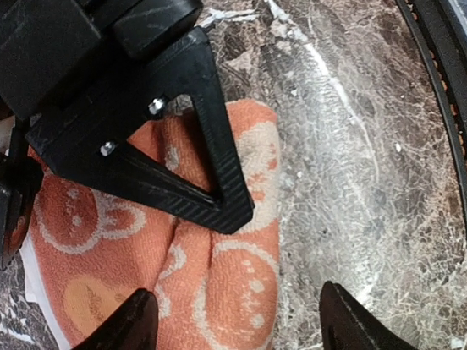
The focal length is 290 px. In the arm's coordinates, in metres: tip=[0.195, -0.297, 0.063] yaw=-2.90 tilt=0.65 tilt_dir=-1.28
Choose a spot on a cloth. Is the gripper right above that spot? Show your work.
Cloth: at (97, 246)
Going straight down, the gripper lands at: (240, 294)
Offset right in the picture ≈ -0.073 m
Offset up in the picture ≈ 0.015 m
Picture right, in the arm's axes = (cos(yaw), sin(yaw)) = (cos(-2.90), sin(-2.90)) = (-0.971, -0.239)
Picture up, in the arm's axes = (-sin(yaw), cos(yaw)) = (0.239, -0.971)
Move = offset right * picture right + offset up * picture up = -0.073 * (-0.971, -0.239) + 0.015 * (0.239, -0.971) = (0.074, 0.003) m
Target = tip + move = (0.195, -0.297) + (0.074, 0.003) = (0.269, -0.294) m
Distance to move = sqrt(0.074^2 + 0.003^2) = 0.074 m
Lined up (within 0.02 m)? 0.074 >= 0.02, so no
